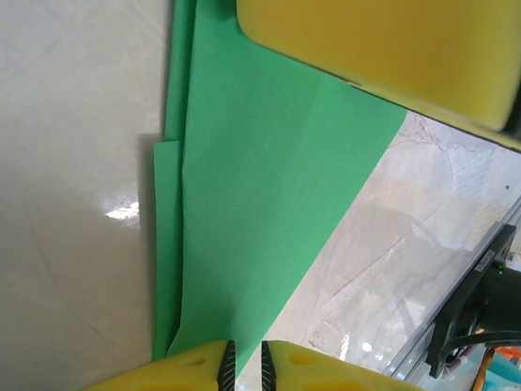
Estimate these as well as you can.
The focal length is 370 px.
gripper to the green paper seen at column 283, row 145 move?? left right up down fwd back
Measure in centimetres. Answer: 0.9 centimetres to the right, 5.0 centimetres up and 1.6 centimetres forward in the gripper frame.
